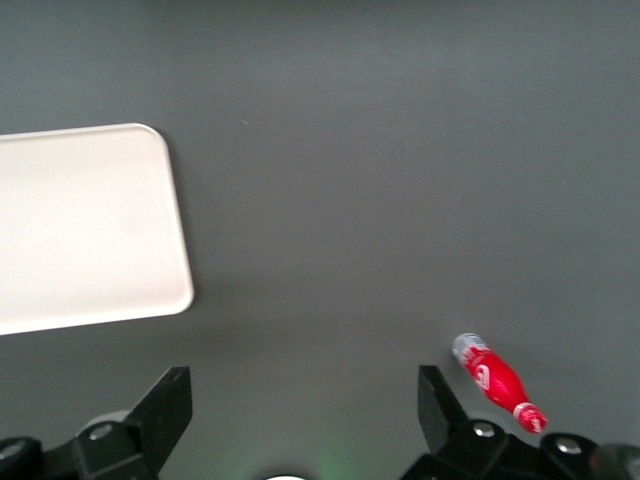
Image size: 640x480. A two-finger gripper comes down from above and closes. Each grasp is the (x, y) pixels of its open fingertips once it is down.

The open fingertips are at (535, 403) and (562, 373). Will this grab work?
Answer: No

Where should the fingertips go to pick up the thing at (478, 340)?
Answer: [[502, 418], [539, 395]]

